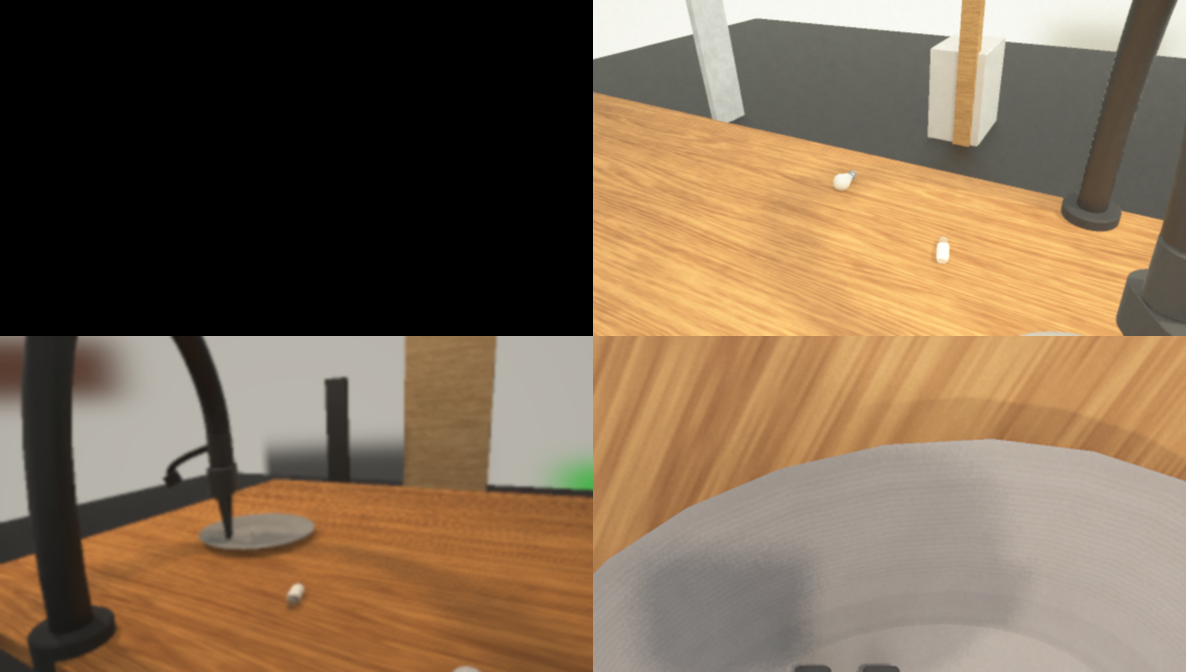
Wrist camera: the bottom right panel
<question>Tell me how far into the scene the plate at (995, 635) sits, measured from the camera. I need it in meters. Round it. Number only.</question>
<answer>0.14</answer>
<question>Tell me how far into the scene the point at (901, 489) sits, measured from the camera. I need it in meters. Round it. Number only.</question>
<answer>0.11</answer>
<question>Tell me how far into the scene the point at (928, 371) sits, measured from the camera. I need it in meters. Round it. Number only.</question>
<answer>0.12</answer>
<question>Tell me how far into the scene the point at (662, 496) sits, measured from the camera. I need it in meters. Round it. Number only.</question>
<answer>0.12</answer>
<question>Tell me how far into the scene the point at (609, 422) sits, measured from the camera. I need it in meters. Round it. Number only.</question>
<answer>0.11</answer>
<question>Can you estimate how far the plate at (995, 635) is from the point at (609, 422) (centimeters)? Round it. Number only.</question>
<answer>10</answer>
